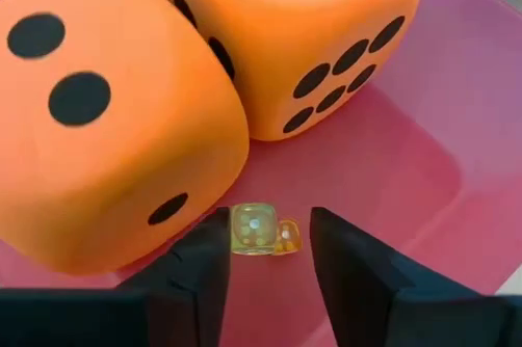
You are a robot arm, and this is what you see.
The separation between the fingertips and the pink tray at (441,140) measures 13 cm.
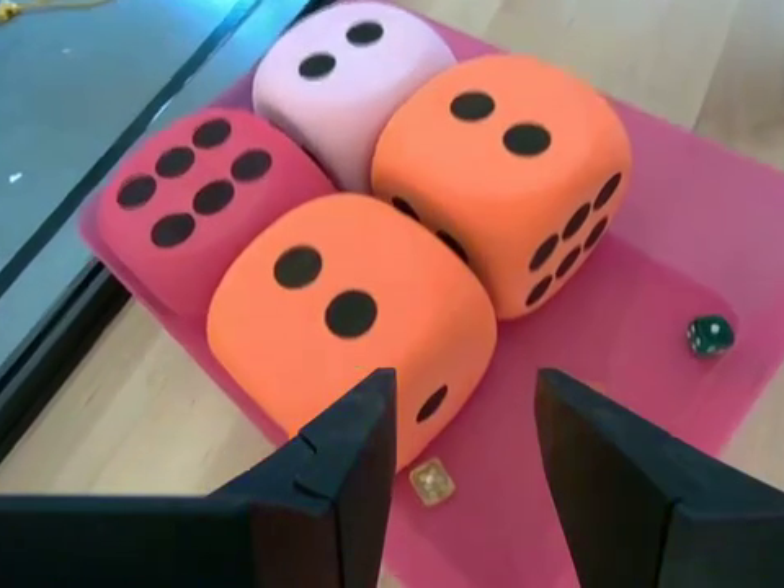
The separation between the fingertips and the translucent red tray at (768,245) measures 21 cm.
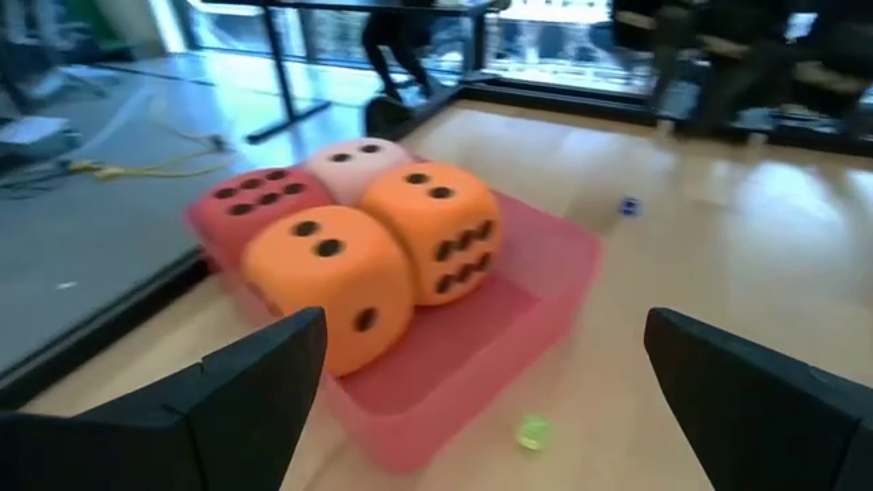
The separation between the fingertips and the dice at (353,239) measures 16 cm.
